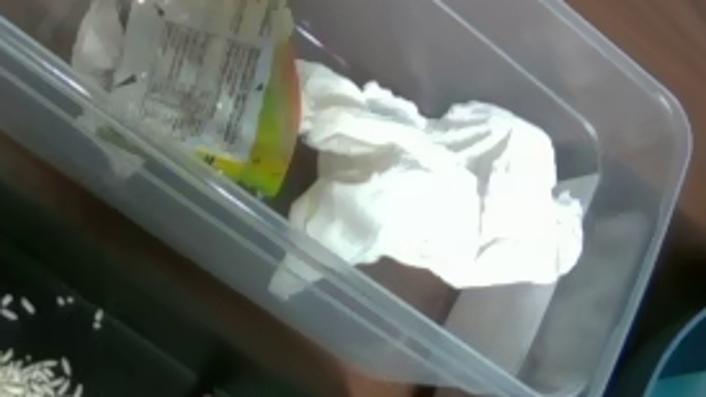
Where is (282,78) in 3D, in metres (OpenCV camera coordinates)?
(-0.026, -0.042, 0.296)

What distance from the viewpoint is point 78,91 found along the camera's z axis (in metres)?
0.223

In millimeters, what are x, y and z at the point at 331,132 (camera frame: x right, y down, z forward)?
(-10, -25, 324)

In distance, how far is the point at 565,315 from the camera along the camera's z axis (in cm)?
31.6

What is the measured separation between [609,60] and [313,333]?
0.148m

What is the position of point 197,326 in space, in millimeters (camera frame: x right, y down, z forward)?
(-58, 47, 305)

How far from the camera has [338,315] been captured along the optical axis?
300 millimetres

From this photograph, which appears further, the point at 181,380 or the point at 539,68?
the point at 539,68

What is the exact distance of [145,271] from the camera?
12.47 inches

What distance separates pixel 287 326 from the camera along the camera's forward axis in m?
0.341

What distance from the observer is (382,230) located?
0.314 metres

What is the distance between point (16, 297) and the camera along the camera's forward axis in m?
0.287

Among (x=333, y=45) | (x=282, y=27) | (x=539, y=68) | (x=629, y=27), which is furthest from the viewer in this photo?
(x=629, y=27)

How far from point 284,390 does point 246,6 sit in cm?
14.0

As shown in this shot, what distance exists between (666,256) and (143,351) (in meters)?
0.270

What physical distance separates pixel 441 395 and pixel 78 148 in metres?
0.185

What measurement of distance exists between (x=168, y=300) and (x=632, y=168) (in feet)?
0.587

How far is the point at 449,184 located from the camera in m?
0.322

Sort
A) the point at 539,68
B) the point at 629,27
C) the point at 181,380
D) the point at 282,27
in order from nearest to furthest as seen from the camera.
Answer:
the point at 282,27
the point at 181,380
the point at 539,68
the point at 629,27

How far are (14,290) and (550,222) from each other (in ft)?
0.647

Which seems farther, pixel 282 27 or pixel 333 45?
pixel 333 45

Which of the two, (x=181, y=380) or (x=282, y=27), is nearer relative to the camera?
(x=282, y=27)

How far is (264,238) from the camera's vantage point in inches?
10.02
